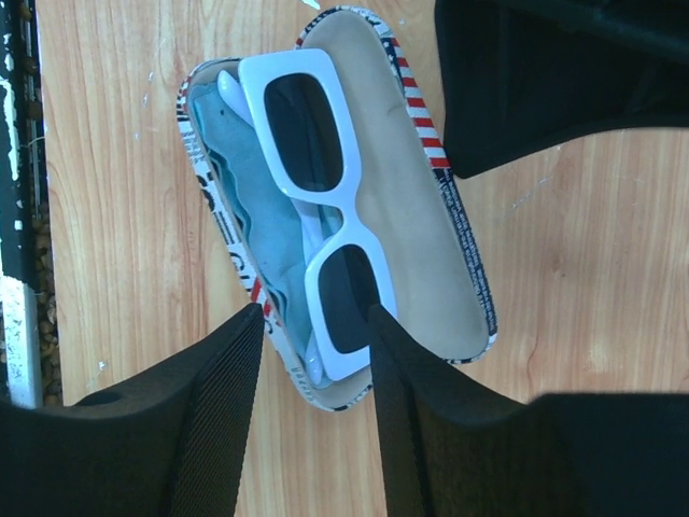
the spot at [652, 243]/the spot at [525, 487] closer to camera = the spot at [525, 487]
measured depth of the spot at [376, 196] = 204 mm
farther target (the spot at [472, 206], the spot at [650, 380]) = the spot at [650, 380]
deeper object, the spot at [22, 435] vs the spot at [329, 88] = the spot at [329, 88]
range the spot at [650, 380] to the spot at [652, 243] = 85 mm
